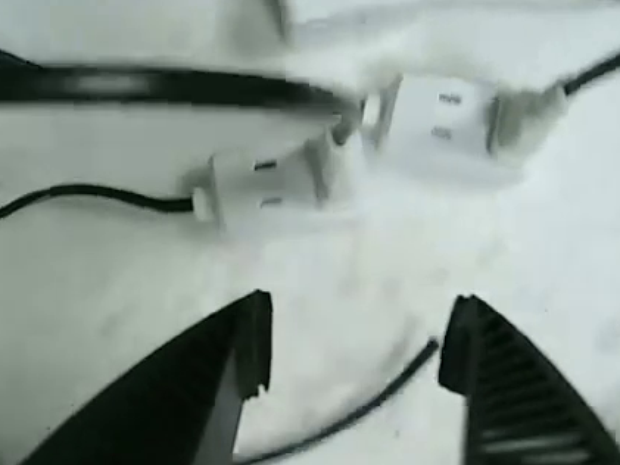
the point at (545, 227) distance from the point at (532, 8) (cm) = 8
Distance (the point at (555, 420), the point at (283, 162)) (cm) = 13
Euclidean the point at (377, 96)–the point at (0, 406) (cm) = 16
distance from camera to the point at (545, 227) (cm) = 22
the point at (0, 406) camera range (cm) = 22
